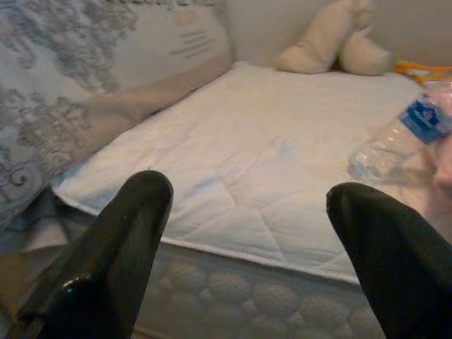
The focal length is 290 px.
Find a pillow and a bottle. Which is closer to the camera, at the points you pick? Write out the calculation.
Pillow: at (88, 66), depth ≈ 54.8 cm
Bottle: at (424, 123), depth ≈ 39.8 cm
Compare the depths: 39.8 < 54.8
Answer: bottle
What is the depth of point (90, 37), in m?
0.56
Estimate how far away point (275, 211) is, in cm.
42.4
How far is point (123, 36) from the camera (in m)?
0.65
